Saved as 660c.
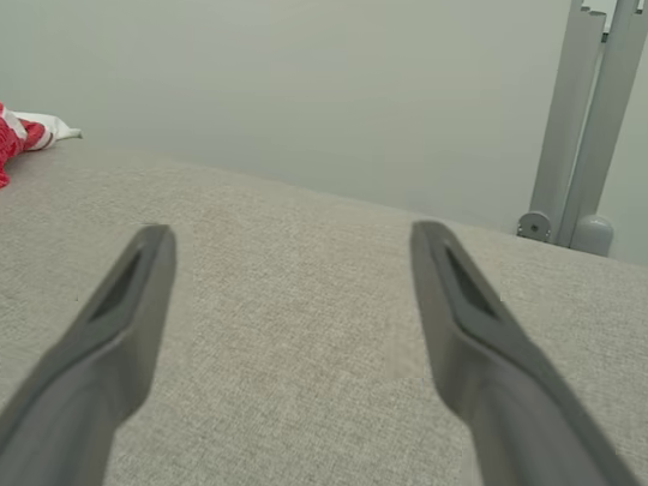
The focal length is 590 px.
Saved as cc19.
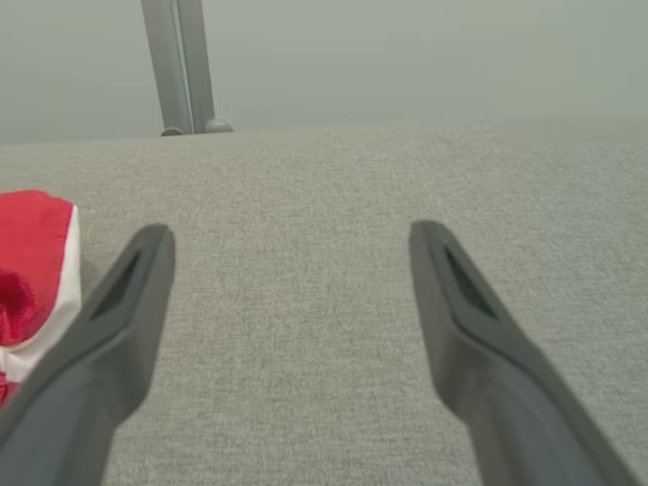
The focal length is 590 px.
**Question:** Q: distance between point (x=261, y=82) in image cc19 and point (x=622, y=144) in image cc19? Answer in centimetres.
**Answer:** 46.8 centimetres

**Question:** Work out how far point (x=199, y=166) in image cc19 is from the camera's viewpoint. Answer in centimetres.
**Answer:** 41.2 centimetres

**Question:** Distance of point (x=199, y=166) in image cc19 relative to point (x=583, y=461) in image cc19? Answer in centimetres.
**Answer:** 37.2 centimetres

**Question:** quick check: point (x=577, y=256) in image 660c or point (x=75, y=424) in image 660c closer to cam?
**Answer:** Point (x=75, y=424) in image 660c

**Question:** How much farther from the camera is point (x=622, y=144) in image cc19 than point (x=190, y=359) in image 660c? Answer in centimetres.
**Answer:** 16.9 centimetres

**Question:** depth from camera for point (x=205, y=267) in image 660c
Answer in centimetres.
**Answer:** 34.8 centimetres

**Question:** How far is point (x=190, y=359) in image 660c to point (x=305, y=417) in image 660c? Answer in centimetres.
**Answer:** 6.3 centimetres

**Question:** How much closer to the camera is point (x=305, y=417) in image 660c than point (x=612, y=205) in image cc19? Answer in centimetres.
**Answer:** 11.4 centimetres

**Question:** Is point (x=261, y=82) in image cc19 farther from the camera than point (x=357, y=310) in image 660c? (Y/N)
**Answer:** Y

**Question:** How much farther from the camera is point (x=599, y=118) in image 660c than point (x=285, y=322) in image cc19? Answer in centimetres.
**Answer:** 36.7 centimetres

